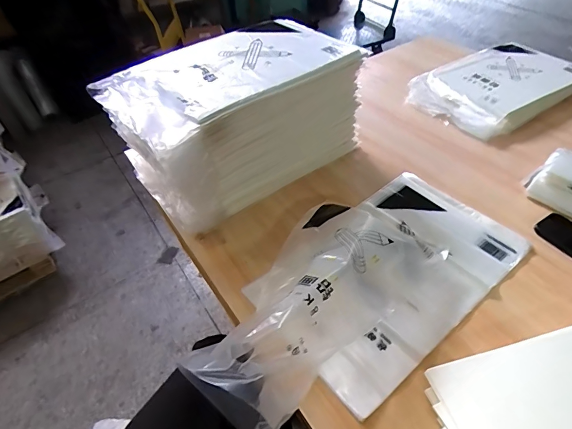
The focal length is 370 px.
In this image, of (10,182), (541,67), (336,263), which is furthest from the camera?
(10,182)

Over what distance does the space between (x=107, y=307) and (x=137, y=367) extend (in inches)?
14.17

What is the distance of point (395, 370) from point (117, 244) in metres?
1.665

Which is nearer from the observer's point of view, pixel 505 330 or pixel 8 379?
pixel 505 330

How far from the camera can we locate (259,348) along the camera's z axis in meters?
0.400

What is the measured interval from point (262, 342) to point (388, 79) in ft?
3.557

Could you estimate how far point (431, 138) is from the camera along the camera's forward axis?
92.7 cm

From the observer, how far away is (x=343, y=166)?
88.9 centimetres

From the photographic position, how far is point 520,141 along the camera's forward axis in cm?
92.2

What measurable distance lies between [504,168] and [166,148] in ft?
2.309

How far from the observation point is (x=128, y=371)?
53.67 inches

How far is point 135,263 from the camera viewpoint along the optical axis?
1717 mm

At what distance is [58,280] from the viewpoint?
66.30 inches

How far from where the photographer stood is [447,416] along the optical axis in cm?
48.9

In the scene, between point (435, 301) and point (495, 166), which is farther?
point (495, 166)

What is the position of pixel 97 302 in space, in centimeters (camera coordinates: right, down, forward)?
(-81.2, 37.9, 159.4)

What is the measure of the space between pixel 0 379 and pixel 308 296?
1517 mm

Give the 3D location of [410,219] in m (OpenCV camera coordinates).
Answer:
(0.258, 0.011, 0.766)

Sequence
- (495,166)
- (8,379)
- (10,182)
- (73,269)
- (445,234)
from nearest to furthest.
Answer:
1. (445,234)
2. (495,166)
3. (8,379)
4. (10,182)
5. (73,269)

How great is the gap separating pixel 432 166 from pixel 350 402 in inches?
22.60

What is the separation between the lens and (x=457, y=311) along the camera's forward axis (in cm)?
61.7

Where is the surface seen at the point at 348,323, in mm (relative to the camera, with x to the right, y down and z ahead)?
(89, 154, 525)

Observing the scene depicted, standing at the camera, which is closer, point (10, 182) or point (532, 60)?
point (532, 60)
